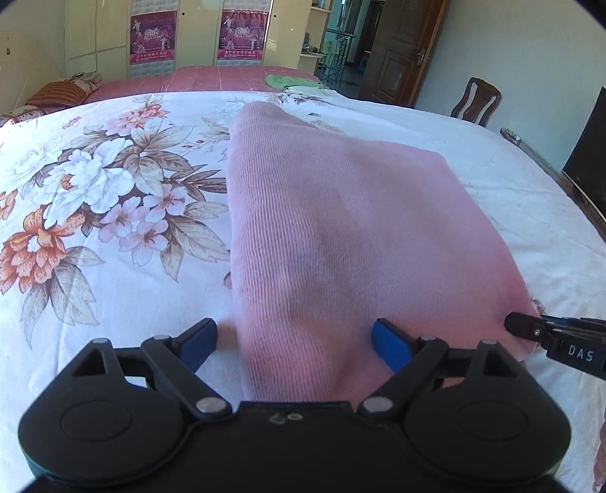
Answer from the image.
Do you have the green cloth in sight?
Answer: Yep.
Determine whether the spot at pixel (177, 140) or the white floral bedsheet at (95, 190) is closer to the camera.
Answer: The white floral bedsheet at (95, 190).
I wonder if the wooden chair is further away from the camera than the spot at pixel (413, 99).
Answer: Nope.
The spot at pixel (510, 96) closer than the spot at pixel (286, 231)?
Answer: Nope.
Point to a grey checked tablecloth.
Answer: Can't see any grey checked tablecloth.
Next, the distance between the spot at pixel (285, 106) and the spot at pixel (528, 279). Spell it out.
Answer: Four hundred three millimetres.
